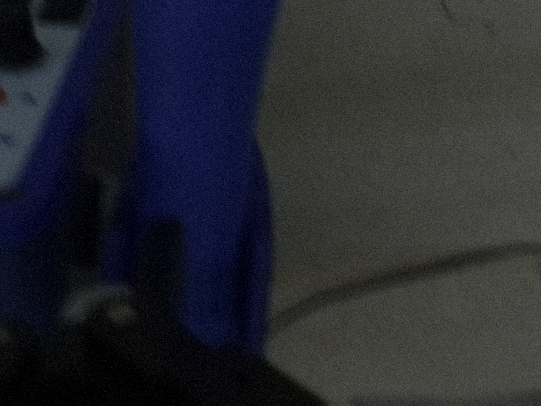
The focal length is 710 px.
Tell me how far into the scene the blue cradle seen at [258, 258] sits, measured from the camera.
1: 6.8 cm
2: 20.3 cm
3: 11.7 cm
2: 20.3 cm
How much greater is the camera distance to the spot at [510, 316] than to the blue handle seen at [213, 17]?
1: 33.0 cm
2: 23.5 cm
2: 23.5 cm
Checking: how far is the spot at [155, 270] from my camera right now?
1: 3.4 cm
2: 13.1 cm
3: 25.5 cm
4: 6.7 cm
2: 13.1 cm
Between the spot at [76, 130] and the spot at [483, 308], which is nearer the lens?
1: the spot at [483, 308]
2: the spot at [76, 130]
2: the spot at [76, 130]
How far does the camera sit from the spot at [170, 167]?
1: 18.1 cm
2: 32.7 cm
1: 18.1 cm
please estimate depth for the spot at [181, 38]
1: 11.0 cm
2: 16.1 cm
2: 16.1 cm
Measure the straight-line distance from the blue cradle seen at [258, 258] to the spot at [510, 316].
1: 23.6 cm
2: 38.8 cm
1: 23.6 cm
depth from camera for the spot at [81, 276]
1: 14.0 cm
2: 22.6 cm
2: 22.6 cm
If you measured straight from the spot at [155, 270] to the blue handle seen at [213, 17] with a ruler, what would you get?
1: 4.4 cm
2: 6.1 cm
2: 6.1 cm
